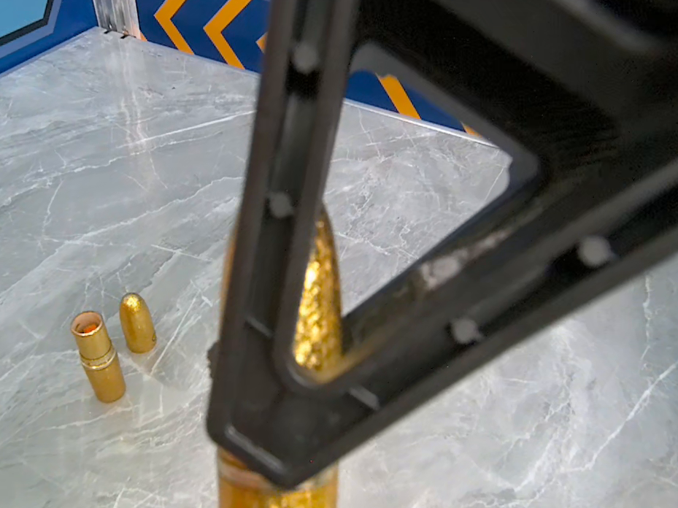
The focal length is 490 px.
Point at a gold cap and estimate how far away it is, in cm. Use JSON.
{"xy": [135, 316], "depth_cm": 29.7}
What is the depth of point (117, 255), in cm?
37.3
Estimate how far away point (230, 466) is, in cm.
7.1
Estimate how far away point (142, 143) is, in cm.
47.3
